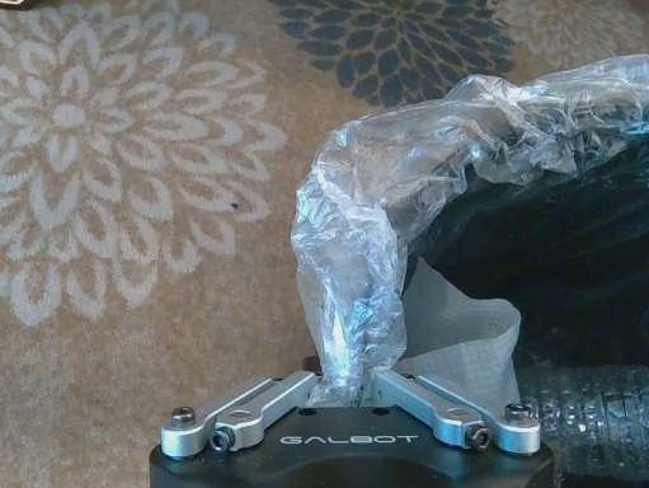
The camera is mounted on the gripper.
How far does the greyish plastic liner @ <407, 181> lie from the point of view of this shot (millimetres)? 169 millimetres
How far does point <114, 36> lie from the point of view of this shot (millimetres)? 576 millimetres
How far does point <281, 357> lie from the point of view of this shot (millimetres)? 473 millimetres
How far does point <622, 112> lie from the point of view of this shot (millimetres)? 187 millimetres
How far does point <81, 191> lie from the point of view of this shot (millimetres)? 484 millimetres
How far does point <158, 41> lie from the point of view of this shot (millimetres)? 591 millimetres
